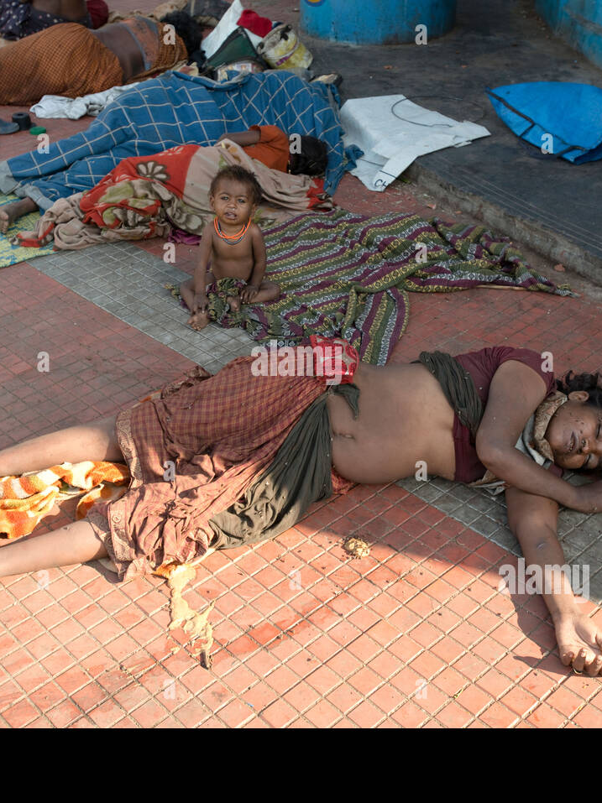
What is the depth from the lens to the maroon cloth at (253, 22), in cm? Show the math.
Edges: (240, 15), (270, 30)
Actual size across the view: about 29.4 cm
Size in pixels = sqrt((270 - 240)^2 + (30 - 15)^2) = 34 px
Focal length: about 920 px
Distance = focal length * actual size / size in pixels = 920 * 29.4 / 34 = 795.5 cm
